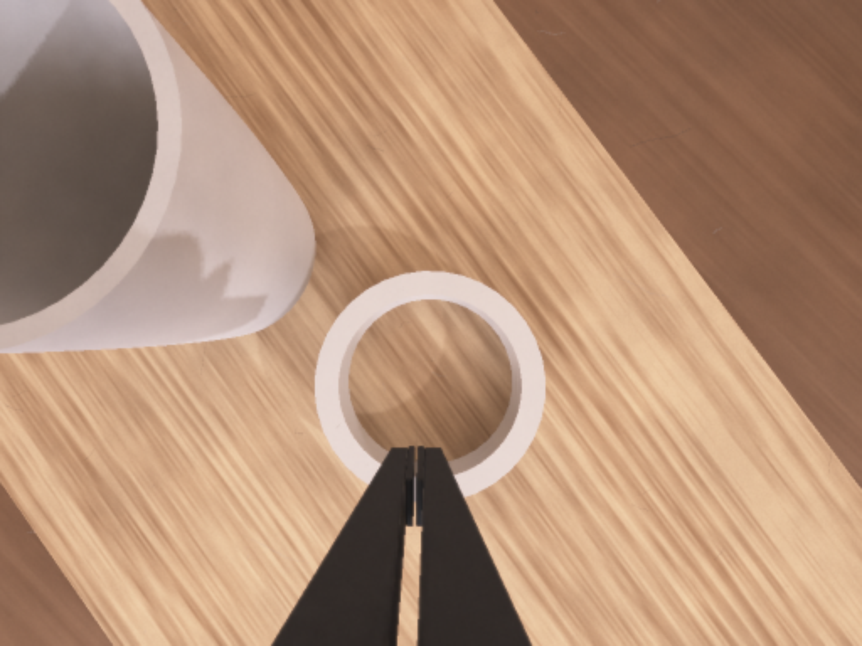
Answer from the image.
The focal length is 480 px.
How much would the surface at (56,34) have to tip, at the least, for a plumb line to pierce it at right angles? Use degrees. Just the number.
90
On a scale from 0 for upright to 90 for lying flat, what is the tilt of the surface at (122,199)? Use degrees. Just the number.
3
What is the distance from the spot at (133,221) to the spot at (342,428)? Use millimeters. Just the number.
131
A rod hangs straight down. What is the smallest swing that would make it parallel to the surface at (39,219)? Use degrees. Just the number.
1
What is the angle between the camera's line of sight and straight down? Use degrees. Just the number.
2
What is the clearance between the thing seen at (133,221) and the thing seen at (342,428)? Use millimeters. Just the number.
23
